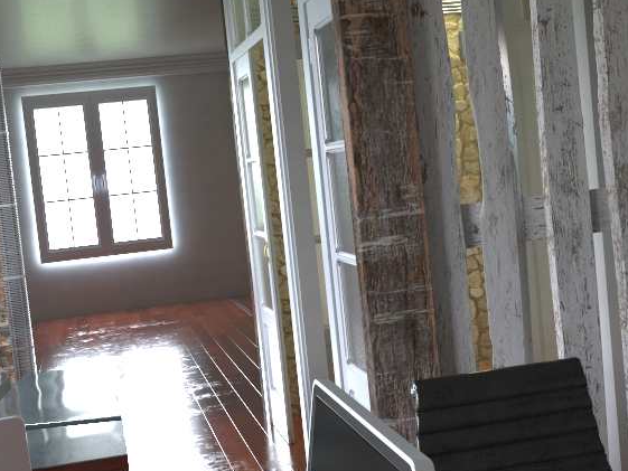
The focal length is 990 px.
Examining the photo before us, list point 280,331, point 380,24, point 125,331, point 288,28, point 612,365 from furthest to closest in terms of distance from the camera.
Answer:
point 125,331, point 280,331, point 288,28, point 612,365, point 380,24

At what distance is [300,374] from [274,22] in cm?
171

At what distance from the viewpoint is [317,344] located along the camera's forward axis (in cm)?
486

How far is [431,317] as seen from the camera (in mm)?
2570

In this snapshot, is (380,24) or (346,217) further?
(346,217)

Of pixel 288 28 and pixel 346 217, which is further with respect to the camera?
pixel 288 28

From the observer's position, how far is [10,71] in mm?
11475

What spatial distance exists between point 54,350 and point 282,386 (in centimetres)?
464

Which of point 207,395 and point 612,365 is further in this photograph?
point 207,395

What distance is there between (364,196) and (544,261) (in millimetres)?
2957

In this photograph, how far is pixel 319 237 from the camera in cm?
494

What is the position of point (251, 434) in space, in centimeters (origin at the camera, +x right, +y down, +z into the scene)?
(-37, 117, 580)

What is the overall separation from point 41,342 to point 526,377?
8436mm

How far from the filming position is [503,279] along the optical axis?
2.66 m

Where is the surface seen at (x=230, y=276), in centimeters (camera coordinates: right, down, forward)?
(-105, 52, 1233)

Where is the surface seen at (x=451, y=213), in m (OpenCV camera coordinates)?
(0.36, -0.06, 2.61)

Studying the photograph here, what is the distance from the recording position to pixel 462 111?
633 cm

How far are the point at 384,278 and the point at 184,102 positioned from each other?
32.4ft

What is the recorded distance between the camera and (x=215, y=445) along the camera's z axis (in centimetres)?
564

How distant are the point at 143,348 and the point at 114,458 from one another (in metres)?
5.99

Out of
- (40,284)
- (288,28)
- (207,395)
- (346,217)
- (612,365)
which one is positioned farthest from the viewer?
(40,284)

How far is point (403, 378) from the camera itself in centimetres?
256

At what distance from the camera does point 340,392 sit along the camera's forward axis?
1418 mm
